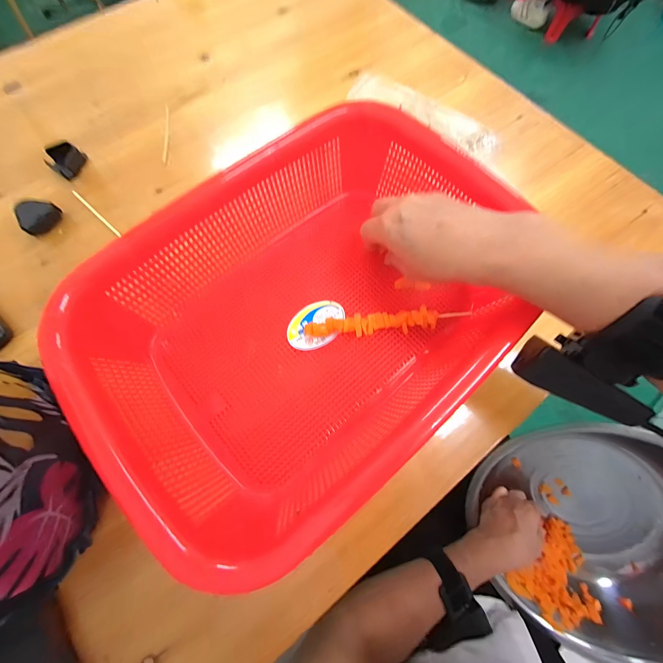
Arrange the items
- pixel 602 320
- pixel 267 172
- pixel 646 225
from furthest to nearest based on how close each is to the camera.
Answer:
pixel 646 225
pixel 267 172
pixel 602 320

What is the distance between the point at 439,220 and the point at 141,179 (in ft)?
1.127

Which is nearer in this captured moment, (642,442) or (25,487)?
(25,487)

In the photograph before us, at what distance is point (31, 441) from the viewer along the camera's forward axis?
0.167 metres

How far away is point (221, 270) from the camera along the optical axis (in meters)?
0.279

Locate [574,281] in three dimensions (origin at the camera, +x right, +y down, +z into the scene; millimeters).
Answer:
(129, -27, 148)

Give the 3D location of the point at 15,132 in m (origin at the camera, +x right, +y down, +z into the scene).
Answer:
(-0.390, -0.246, 0.346)

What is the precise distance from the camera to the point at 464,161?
23.0 cm

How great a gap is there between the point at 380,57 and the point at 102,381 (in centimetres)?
50.9

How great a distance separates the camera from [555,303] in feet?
0.527

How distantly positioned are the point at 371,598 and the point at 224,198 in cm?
43.3

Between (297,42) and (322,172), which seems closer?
(322,172)

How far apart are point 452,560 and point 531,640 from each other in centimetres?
11.6

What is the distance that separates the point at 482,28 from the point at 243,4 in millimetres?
2066

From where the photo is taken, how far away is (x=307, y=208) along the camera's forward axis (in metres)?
0.299

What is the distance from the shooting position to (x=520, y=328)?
0.621 feet

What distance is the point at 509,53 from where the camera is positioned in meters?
1.644

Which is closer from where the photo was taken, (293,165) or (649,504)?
(293,165)

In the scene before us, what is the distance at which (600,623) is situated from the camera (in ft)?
1.178

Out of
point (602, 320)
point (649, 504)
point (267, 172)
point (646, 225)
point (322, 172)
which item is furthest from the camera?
point (649, 504)

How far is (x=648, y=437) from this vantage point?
0.985 feet

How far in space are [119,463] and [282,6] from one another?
0.626m

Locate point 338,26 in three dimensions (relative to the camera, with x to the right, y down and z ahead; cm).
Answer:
(0.9, -43.6, 40.1)
